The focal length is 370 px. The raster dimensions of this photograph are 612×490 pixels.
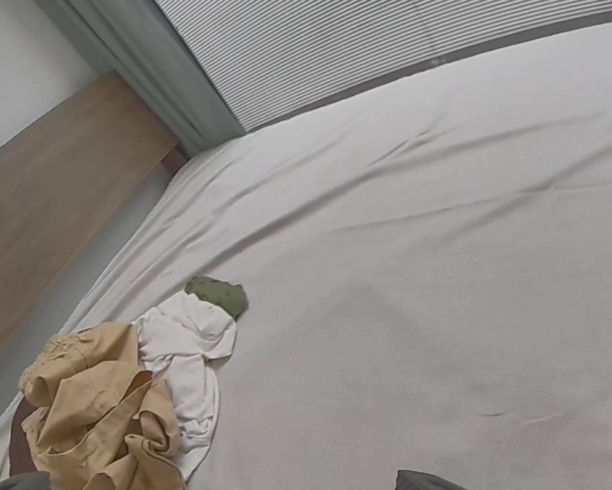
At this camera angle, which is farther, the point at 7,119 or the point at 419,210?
the point at 7,119

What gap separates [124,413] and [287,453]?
0.694 feet

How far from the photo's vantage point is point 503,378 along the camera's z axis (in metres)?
0.32

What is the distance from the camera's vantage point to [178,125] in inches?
53.49

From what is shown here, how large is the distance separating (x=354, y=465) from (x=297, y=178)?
2.088ft

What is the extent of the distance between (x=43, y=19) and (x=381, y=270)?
150.5 cm

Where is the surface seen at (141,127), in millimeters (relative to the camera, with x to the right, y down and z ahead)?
(-601, -459, 1294)

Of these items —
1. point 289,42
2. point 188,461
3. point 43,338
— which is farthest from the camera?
point 289,42

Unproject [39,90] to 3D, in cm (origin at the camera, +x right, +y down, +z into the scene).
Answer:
(-88.0, -56.4, 102.8)

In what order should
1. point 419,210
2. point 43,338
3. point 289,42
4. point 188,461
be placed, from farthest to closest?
point 289,42, point 43,338, point 419,210, point 188,461

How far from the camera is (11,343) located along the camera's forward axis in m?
0.78

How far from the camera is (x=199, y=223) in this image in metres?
0.89

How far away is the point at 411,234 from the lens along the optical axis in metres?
0.53

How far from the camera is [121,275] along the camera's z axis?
91.0 centimetres

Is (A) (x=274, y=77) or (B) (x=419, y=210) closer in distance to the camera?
(B) (x=419, y=210)

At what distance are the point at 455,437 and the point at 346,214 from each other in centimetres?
40.9

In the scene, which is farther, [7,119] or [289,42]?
[289,42]

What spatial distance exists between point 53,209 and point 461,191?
1.04 meters

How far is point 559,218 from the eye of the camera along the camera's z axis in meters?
0.43

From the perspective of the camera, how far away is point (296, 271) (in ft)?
1.93

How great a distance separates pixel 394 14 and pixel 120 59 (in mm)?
936

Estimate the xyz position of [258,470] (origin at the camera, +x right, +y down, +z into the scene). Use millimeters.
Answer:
(-42, 242, 354)

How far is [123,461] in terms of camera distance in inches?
14.28
